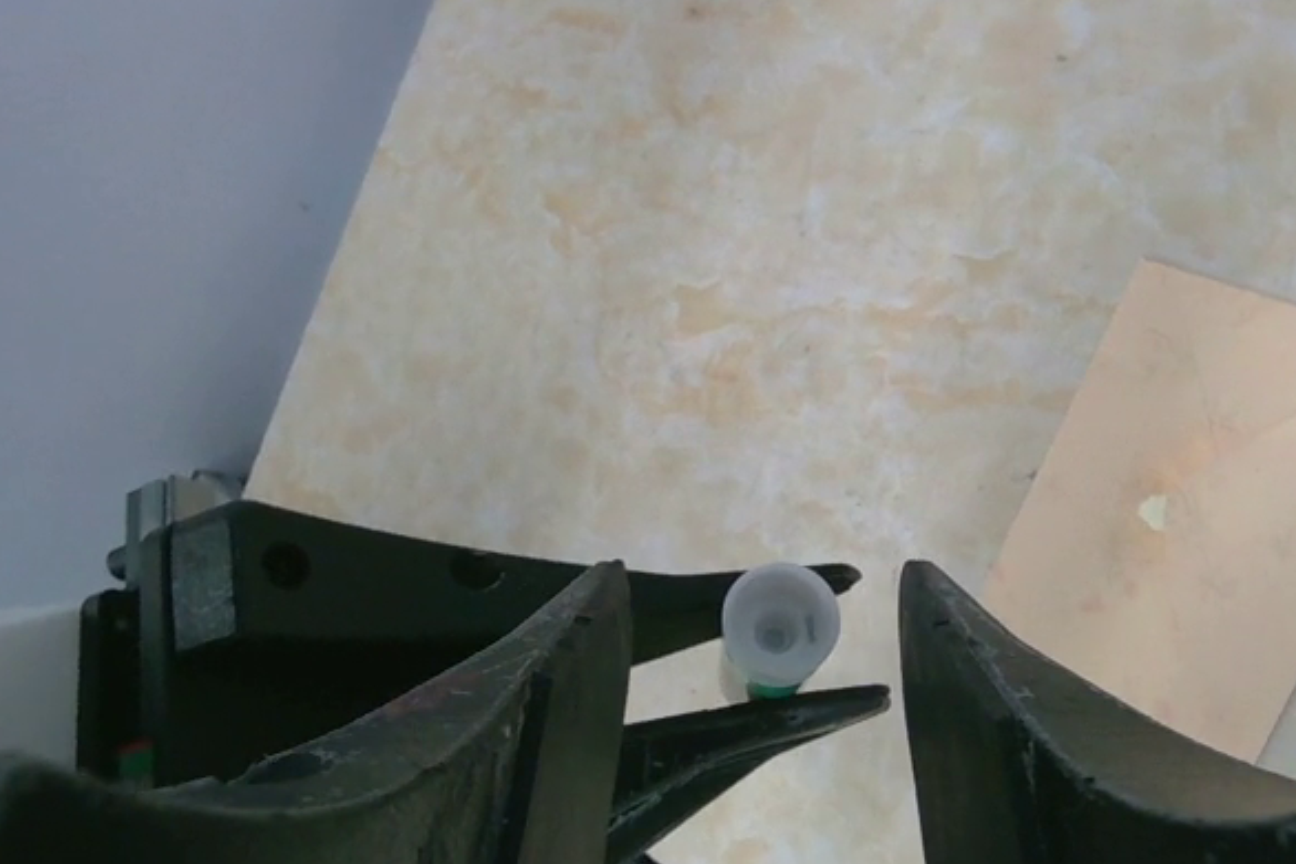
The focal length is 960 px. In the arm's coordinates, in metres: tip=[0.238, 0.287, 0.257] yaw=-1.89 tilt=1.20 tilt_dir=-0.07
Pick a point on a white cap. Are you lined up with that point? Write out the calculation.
White cap: pixel (779, 599)
Spot straight below the gripper: (829, 590)
Error right in the picture ≈ -0.009 m
Error up in the picture ≈ -0.002 m
Picture right, in the arm's axes = (cos(yaw), sin(yaw)) = (cos(-1.89), sin(-1.89)) = (-0.314, -0.949)
Picture up, in the arm's axes = (-sin(yaw), cos(yaw)) = (0.949, -0.314)
Move = error right × picture right + error up × picture up = -0.009 × (-0.314, -0.949) + (-0.002) × (0.949, -0.314) = (0.001, 0.009) m
Target = tip + move = (0.238, 0.287) + (0.001, 0.009) = (0.239, 0.296) m
Length of the move = √(0.001² + 0.009²) = 0.009 m
Lined up (within 0.02 m)? 0.009 < 0.02, so yes
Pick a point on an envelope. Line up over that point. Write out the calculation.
Envelope: pixel (1255, 407)
Spot straight below the gripper: (829, 590)
Error right in the picture ≈ 0.054 m
Error up in the picture ≈ 0.082 m
Picture right, in the arm's axes = (cos(yaw), sin(yaw)) = (cos(-1.89), sin(-1.89)) = (-0.314, -0.949)
Picture up, in the arm's axes = (-sin(yaw), cos(yaw)) = (0.949, -0.314)
Move = error right × picture right + error up × picture up = 0.054 × (-0.314, -0.949) + 0.082 × (0.949, -0.314) = (0.061, -0.077) m
Target = tip + move = (0.238, 0.287) + (0.061, -0.077) = (0.299, 0.210) m
Length of the move = √(0.061² + (-0.077)²) = 0.098 m
Lined up before moving (within 0.02 m)? 0.098 ≥ 0.02, so no
